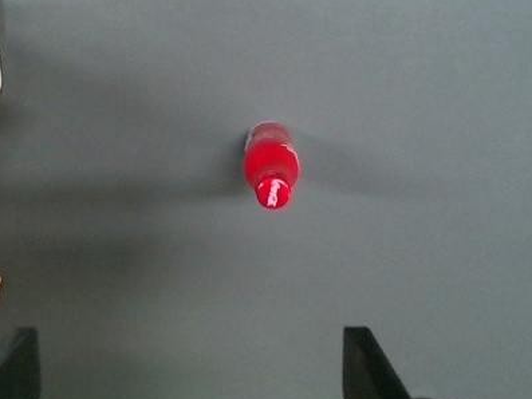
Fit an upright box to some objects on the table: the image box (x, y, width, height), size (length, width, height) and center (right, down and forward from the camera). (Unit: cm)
1. red bottle: [243, 122, 56, 87], [4.7, 4.2, 19.0], [0.3, -4.4, 49.8] cm

